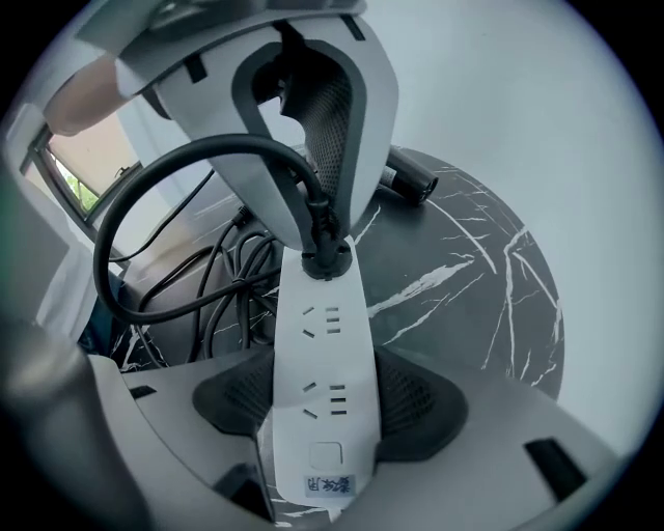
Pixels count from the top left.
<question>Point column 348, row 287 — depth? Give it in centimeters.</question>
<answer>10.0 centimeters</answer>
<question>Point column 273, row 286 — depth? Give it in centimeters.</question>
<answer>13.5 centimeters</answer>
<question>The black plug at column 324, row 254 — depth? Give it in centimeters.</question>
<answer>9.0 centimeters</answer>
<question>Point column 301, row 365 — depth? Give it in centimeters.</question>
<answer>7.8 centimeters</answer>
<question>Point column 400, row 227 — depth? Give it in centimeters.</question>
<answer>16.8 centimeters</answer>
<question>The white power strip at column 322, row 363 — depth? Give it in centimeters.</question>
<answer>7.8 centimeters</answer>
